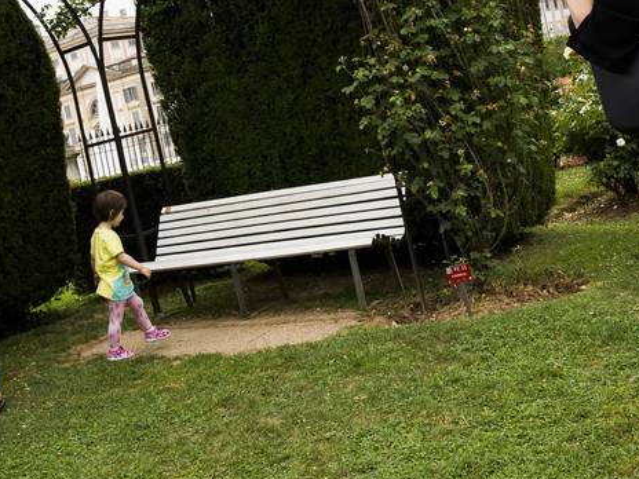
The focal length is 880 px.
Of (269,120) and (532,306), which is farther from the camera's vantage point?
(269,120)

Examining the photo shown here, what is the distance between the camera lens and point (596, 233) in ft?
23.2

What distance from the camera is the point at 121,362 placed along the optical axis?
5506 mm

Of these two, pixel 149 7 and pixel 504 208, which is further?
pixel 149 7

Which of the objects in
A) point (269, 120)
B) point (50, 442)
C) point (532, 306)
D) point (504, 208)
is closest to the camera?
point (50, 442)

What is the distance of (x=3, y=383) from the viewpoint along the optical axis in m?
5.55

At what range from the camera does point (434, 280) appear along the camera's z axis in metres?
6.64

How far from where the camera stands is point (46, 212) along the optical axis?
7.77 meters

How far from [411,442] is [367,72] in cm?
272

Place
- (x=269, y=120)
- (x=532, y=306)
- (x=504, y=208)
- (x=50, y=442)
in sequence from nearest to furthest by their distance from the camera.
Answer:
(x=50, y=442) → (x=532, y=306) → (x=504, y=208) → (x=269, y=120)

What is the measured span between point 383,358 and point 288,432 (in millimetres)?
966

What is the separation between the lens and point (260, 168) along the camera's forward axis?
757 centimetres

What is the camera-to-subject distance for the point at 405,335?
4.95m

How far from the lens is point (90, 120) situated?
32.1m

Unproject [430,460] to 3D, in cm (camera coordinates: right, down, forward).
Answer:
(38, 77, 321)

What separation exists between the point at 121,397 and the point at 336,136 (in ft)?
10.6

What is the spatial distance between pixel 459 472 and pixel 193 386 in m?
1.97

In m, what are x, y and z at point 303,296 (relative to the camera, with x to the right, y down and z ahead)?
(-0.13, 0.44, 6.91)

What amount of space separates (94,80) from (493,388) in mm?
32222

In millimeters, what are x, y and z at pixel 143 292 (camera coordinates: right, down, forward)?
(-1620, 487, 8090)

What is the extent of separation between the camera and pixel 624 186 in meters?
8.89

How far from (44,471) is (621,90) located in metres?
2.71
